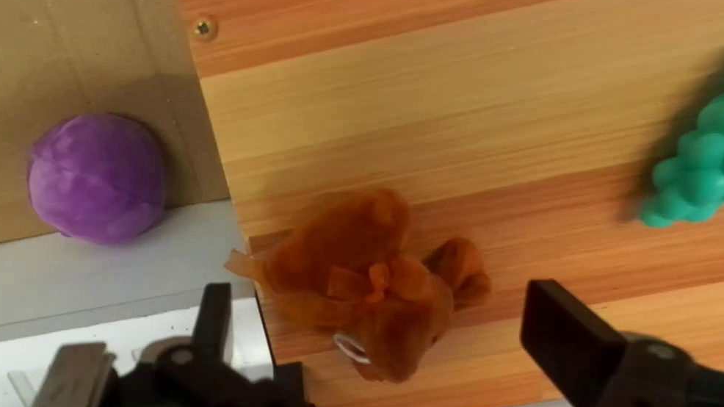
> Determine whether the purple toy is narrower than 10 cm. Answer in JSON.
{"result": true}
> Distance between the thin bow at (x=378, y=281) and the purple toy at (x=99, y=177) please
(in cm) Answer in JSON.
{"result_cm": 14.2}
